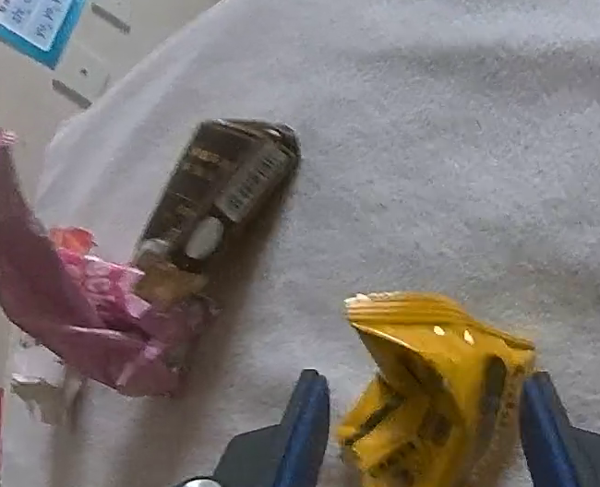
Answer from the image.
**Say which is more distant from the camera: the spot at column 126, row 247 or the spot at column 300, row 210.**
spot at column 126, row 247

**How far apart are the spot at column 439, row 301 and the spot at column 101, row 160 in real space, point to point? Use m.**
0.298

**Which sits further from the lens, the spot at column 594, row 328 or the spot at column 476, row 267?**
spot at column 476, row 267

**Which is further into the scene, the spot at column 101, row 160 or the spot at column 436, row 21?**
spot at column 101, row 160

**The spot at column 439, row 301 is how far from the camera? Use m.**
0.132

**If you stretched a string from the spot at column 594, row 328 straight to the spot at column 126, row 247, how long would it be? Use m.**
0.244

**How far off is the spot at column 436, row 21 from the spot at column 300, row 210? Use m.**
0.092

